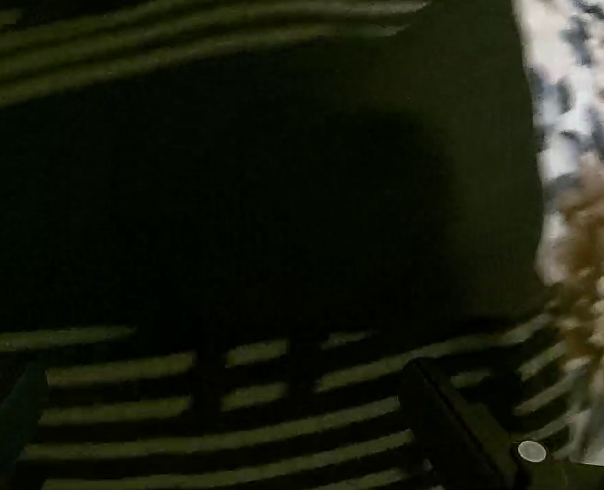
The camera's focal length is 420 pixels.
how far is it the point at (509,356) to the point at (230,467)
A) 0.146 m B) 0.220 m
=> A
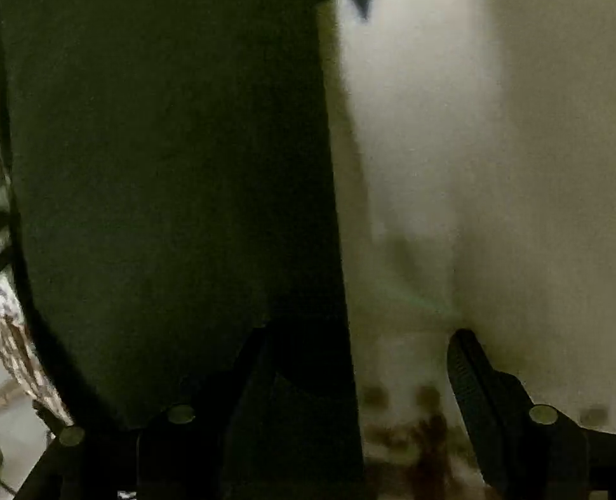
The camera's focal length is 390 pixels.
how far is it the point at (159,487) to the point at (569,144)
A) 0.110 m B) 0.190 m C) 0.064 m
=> A
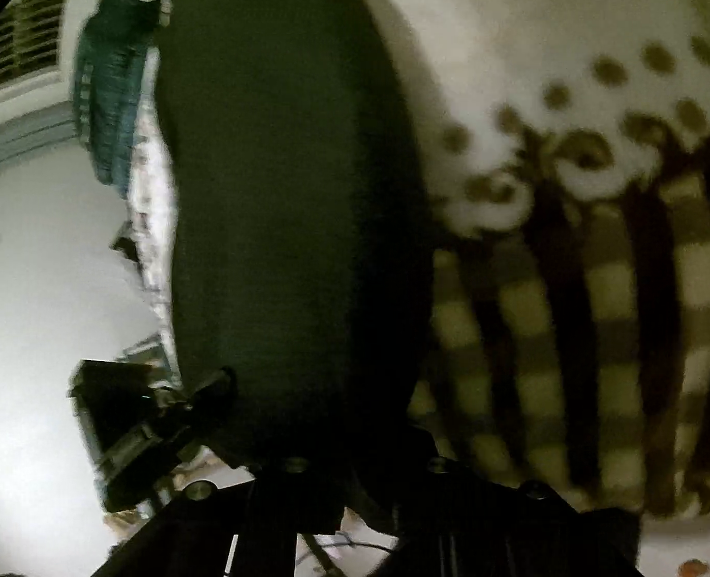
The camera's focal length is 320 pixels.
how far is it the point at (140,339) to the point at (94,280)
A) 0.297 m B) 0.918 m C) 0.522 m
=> C
